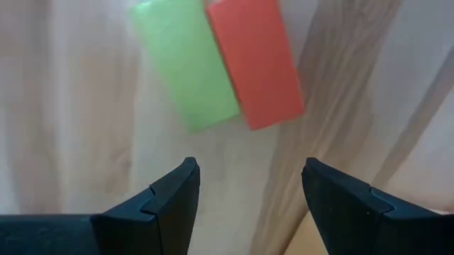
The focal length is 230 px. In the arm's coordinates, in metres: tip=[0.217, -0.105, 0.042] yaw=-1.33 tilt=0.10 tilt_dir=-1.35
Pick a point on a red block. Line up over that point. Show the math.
Red block: at (256, 60)
Spot straight below the gripper: (237, 135)
Offset right in the picture ≈ 0.004 m
Offset up in the picture ≈ 0.049 m
Picture right, in the arm's axes = (cos(yaw), sin(yaw)) = (cos(-1.33), sin(-1.33)) = (0.238, -0.971)
Picture up, in the arm's axes = (-sin(yaw), cos(yaw)) = (0.971, 0.238)
Move = offset right · picture right + offset up · picture up = 0.004 · (0.238, -0.971) + 0.049 · (0.971, 0.238) = (0.049, 0.008) m
Target = tip + move = (0.217, -0.105) + (0.049, 0.008) = (0.266, -0.097) m
Length of the move = √(0.049² + 0.008²) = 0.050 m
Lined up before the move (within 0.02 m)? 0.050 ≥ 0.02, so no
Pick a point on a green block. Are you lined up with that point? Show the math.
Green block: at (186, 63)
Spot straight below the gripper: (237, 135)
Offset right in the picture ≈ -0.028 m
Offset up in the picture ≈ 0.048 m
Picture right, in the arm's axes = (cos(yaw), sin(yaw)) = (cos(-1.33), sin(-1.33)) = (0.238, -0.971)
Picture up, in the arm's axes = (-sin(yaw), cos(yaw)) = (0.971, 0.238)
Move = offset right · picture right + offset up · picture up = -0.028 · (0.238, -0.971) + 0.048 · (0.971, 0.238) = (0.040, 0.039) m
Target = tip + move = (0.217, -0.105) + (0.040, 0.039) = (0.257, -0.066) m
Length of the move = √(0.040² + 0.039²) = 0.056 m
Lined up (within 0.02 m)? 0.056 ≥ 0.02, so no
